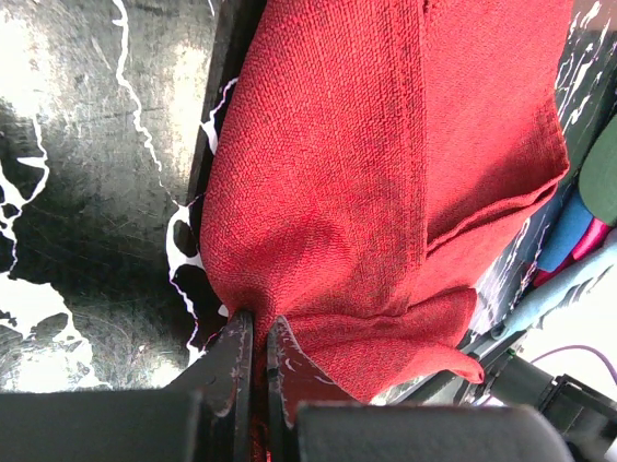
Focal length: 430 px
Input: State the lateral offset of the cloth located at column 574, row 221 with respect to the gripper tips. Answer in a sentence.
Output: The side-to-side move that centers the gripper on the cloth located at column 574, row 221 is 31.7 centimeters to the right.
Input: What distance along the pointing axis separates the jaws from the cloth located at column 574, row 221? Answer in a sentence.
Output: Along the tool axis, the cloth located at column 574, row 221 sits beyond the tool tip by 23.8 centimeters.
